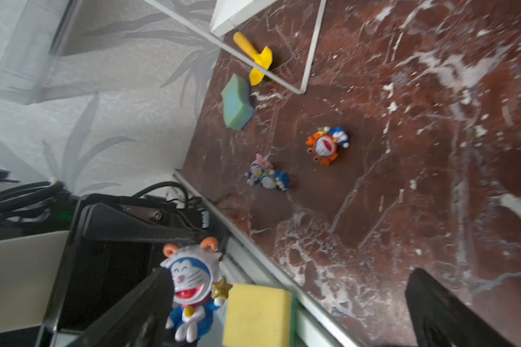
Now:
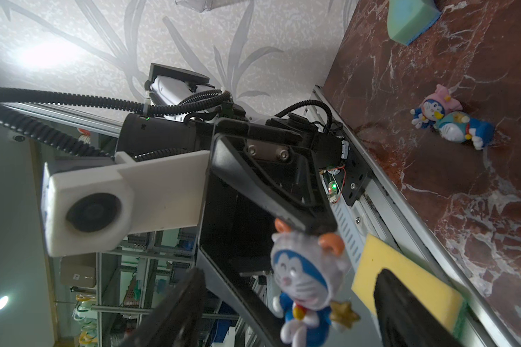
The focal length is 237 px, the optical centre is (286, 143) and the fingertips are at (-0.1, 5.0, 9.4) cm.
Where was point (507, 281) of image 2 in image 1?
[309, 267]
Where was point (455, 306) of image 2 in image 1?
[288, 301]
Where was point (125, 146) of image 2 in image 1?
out of view
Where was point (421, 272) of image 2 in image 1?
[267, 289]
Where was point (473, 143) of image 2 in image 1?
[279, 186]
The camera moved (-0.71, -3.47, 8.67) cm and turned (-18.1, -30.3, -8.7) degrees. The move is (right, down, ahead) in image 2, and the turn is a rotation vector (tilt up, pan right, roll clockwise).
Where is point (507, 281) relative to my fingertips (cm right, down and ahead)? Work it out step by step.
Match in image 1: (309, 267)
Lens distortion: small
With the camera's turn undone = (309, 267) rotated by (18.1, 30.3, 8.7) degrees = (428, 208)
Parallax in x = 428 - 507 = -79 px
Pixels from centre = 428 - 286 = 142 px
Depth = (focal length · move right - pixels from centre · move ahead) / parallax = (237 · (-0.71) - 142 · 8.67) / (-79) = (-168.27 - 1231.14) / (-79) = -1399.41 / (-79) = 17.7 cm
Right of the camera ≈ 16.6 cm
Down from the camera ≈ 9.7 cm
From the fingertips = (right, down, depth) - fingertips = (16.6, 9.7, 17.7) - (-0.1, 5.0, 9.4) = (16.7, 4.7, 8.3) cm
Between the fingers? no
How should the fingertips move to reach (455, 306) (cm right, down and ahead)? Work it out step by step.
Match in image 1: (288, 301)
Lens distortion: small
With the camera's turn undone = (288, 301) rotated by (18.1, 30.3, 8.7) degrees = (397, 228)
Parallax in y = 228 - 306 = -78 px
Pixels from centre = 228 - 143 = 85 px
Depth = (focal length · move down - pixels from centre · move ahead) / parallax = (237 · (-3.47) - 85 · 8.67) / (-78) = (-822.39 - 736.95) / (-78) = -1559.34 / (-78) = 20.0 cm
Right of the camera ≈ 14.4 cm
Down from the camera ≈ 12.9 cm
From the fingertips = (right, down, depth) - fingertips = (14.4, 12.9, 20.0) - (-0.1, 5.0, 9.4) = (14.5, 7.9, 10.6) cm
Between the fingers? no
